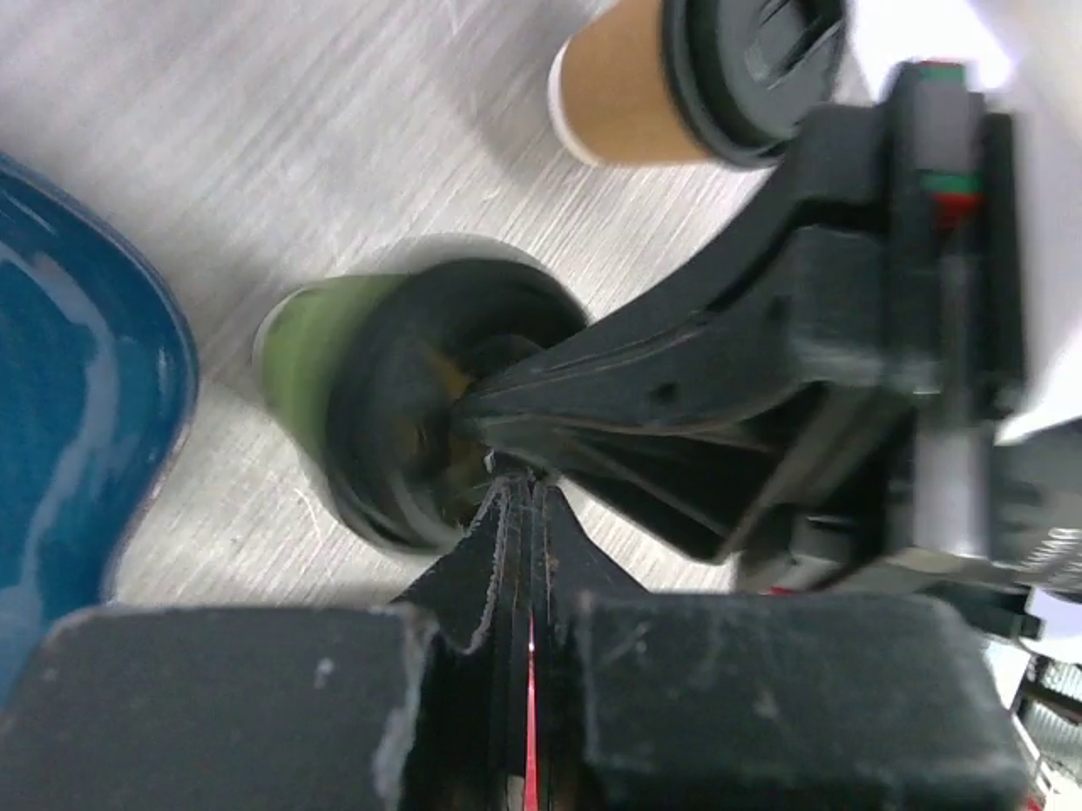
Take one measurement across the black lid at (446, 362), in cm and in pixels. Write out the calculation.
Physical size ≈ 8.1 cm
Opposite edges: (351, 526), (508, 258)
Apparent size = √((508 - 351)² + (526 - 258)²) = 311 px
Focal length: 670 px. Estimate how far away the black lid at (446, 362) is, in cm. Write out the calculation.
Depth = focal length × physical size / apparent size = 670 × 8.1 / 311 = 17.5 cm
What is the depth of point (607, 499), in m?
0.17
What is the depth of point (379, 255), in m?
0.28
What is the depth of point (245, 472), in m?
0.26
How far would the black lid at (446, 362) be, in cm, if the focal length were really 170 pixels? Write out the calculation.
Depth = focal length × physical size / apparent size = 170 × 8.1 / 311 = 4.4 cm
